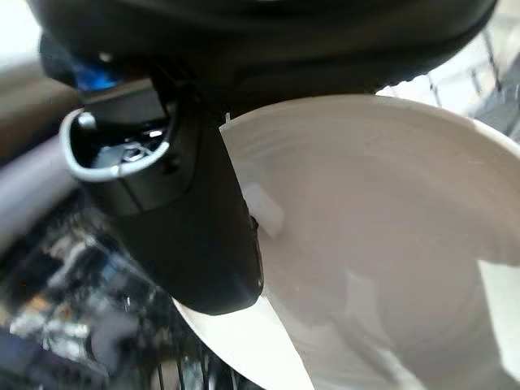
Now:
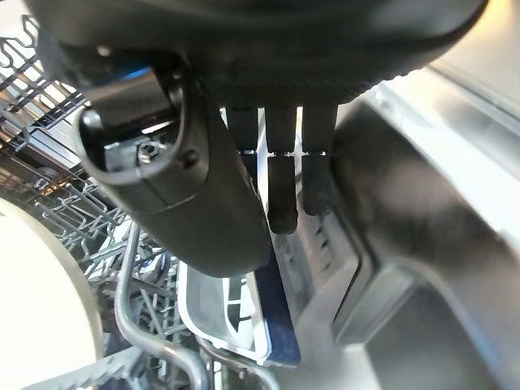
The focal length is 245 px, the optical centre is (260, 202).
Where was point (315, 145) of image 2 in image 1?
moved
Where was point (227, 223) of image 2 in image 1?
on the gripper
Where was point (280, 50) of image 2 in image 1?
on the gripper
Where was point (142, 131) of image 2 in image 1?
moved
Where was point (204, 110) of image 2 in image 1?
on the gripper
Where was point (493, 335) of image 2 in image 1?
out of view
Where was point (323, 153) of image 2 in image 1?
moved
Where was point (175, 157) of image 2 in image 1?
moved
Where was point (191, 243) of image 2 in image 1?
on the gripper
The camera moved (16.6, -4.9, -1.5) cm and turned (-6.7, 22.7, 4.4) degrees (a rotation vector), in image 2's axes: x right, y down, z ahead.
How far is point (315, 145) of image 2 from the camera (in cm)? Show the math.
Match in image 1: it moved, so can't triangulate
Depth ~ 11.5 cm
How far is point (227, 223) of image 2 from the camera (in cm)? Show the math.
Match in image 1: it moves with the camera, so can't triangulate
Depth ~ 6.8 cm
